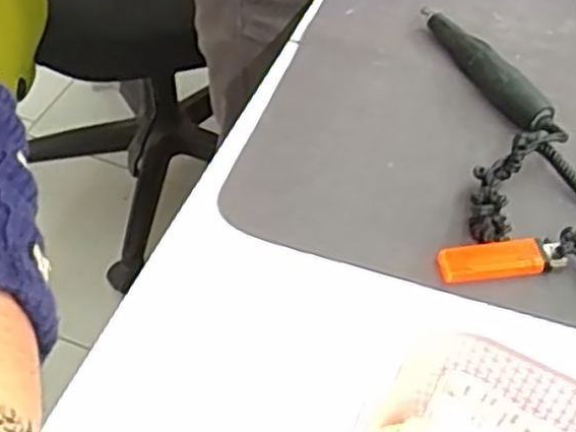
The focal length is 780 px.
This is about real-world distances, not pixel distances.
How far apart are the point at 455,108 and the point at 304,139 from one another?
0.420 feet

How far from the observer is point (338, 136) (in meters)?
0.571

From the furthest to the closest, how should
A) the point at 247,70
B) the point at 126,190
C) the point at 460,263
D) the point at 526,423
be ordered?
the point at 126,190 > the point at 247,70 > the point at 460,263 > the point at 526,423

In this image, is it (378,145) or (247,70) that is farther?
(247,70)

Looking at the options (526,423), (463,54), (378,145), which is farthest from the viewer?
(463,54)

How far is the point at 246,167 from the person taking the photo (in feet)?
1.823

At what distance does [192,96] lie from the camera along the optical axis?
1.456 metres

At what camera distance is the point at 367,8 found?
2.231ft

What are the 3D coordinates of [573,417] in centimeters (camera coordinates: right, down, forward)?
(14.0, 9.9, 37.9)

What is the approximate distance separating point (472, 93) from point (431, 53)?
0.056m

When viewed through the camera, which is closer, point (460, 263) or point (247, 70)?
point (460, 263)

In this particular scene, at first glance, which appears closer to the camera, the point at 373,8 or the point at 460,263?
the point at 460,263

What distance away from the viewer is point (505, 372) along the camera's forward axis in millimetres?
385

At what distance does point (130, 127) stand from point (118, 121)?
0.033 metres

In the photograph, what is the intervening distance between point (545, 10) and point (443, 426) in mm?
422

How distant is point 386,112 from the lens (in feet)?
1.935

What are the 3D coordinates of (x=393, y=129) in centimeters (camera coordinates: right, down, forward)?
(7.9, -6.4, 57.8)

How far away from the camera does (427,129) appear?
584mm

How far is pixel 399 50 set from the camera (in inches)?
25.38

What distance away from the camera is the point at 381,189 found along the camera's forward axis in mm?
548

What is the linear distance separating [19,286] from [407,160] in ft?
1.232

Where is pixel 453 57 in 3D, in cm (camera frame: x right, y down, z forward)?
(13.6, -13.0, 63.6)

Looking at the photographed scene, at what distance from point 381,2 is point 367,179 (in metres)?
0.213
